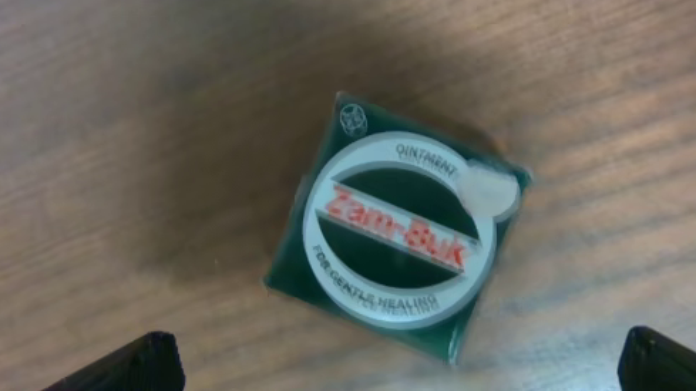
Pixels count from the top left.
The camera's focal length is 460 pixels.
Along the tool axis, the dark green Zam-Buk ointment box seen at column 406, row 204 sits beyond the tool tip by 50 mm.
To point right at the dark green Zam-Buk ointment box, I need to shift 6 mm to the right and 9 mm up.
